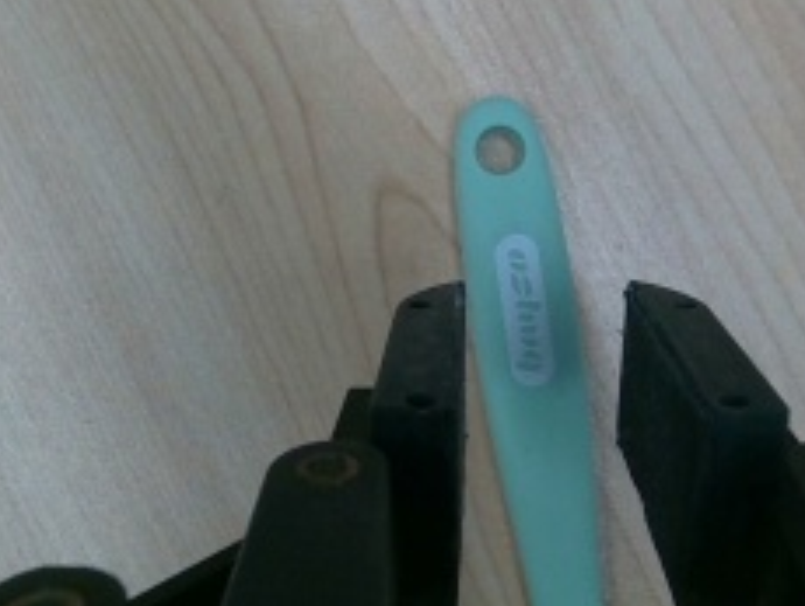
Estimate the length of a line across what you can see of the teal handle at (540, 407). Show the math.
Actual span ≈ 1.8 cm
Edge pixels: (487, 416), (587, 401)
Span in pixels = √((587 − 487)² + (416 − 401)²) = 101 px
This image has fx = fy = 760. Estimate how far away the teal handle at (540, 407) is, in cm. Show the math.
Depth = focal length × actual span / span in pixels = 760 × 1.8 / 101 = 13.5 cm
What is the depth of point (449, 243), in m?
0.13
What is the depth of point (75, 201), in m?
0.13
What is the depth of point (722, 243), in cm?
13.3
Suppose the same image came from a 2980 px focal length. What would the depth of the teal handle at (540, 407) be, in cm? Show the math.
Depth = focal length × actual span / span in pixels = 2980 × 1.8 / 101 = 53.1 cm
